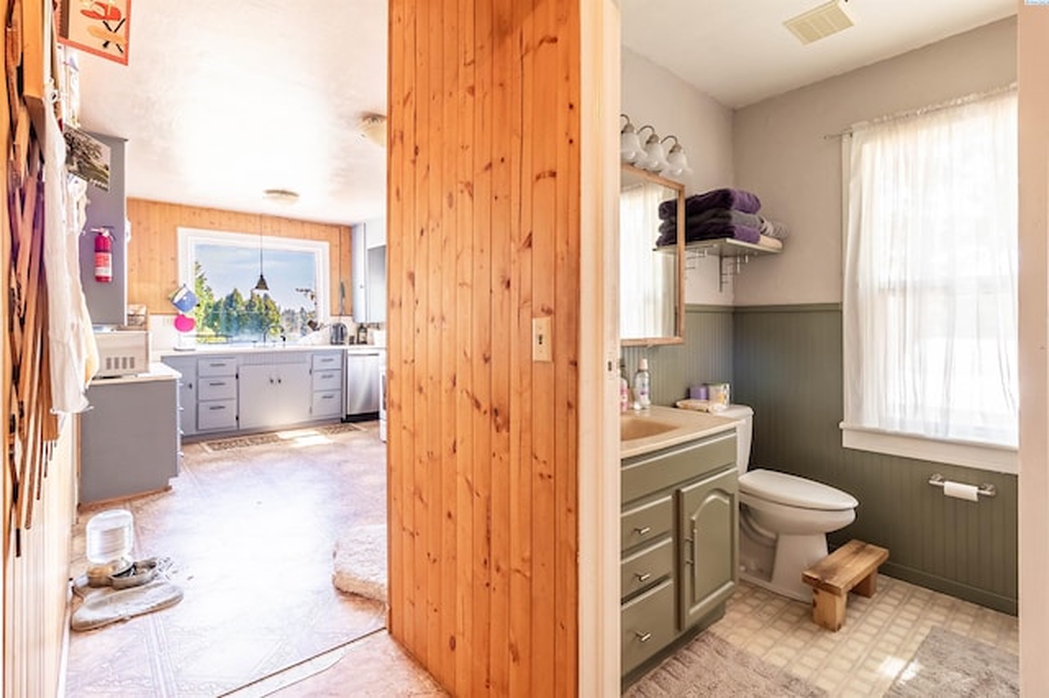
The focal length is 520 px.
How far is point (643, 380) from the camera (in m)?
2.422
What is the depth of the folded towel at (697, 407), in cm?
263.5
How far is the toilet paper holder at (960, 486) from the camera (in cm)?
225.7
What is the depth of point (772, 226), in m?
2.842
